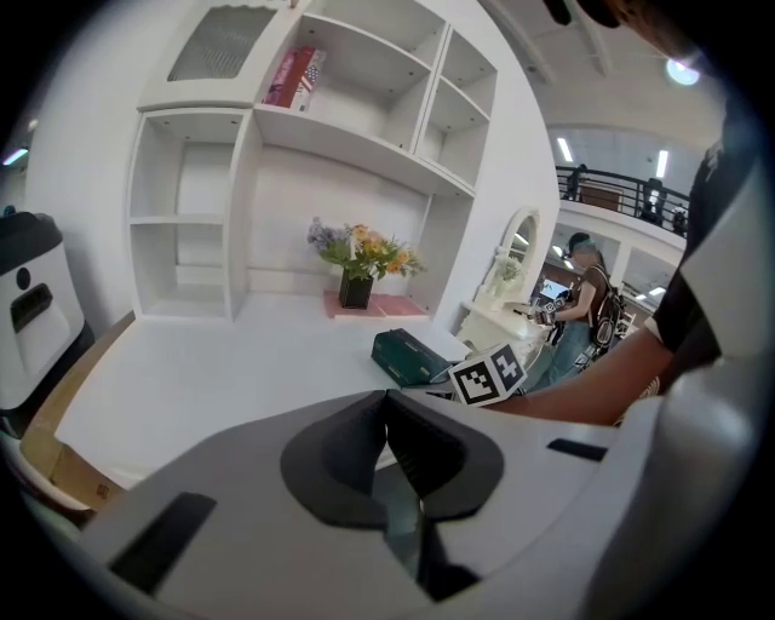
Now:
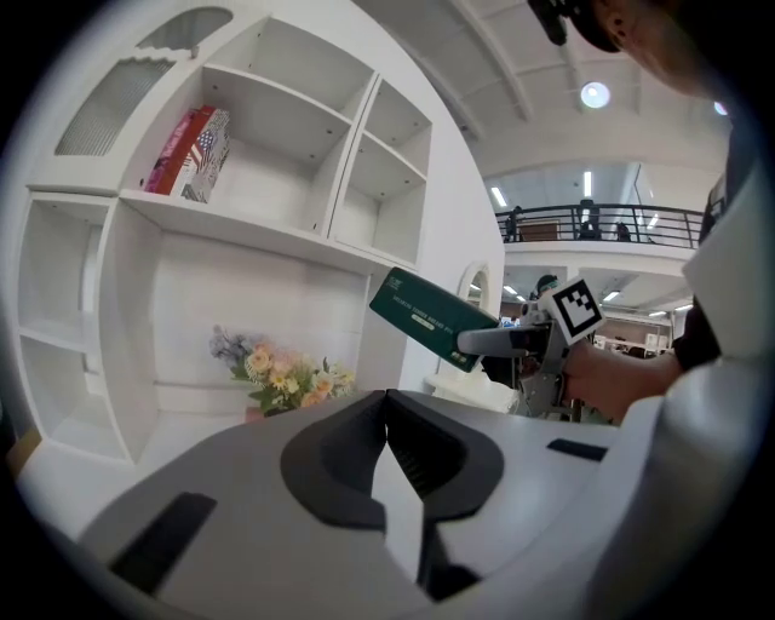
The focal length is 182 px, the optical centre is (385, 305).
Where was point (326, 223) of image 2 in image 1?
[413, 143]
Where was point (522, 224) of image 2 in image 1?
[585, 185]
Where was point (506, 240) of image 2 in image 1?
[565, 197]
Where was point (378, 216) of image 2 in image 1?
[443, 145]
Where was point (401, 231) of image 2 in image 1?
[464, 161]
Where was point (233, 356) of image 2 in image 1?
[324, 242]
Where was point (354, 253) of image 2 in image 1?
[430, 169]
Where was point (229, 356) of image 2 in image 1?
[321, 242]
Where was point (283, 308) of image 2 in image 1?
[361, 213]
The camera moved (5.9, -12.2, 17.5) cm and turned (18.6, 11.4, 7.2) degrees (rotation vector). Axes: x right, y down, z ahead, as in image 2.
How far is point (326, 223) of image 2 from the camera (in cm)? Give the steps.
Match in image 1: (413, 143)
Lens distortion: too large to triangulate
Estimated depth ≈ 34.9 cm
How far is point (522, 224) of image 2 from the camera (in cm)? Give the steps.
Match in image 1: (585, 185)
Lens distortion: too large to triangulate
Estimated depth ≈ 348.6 cm
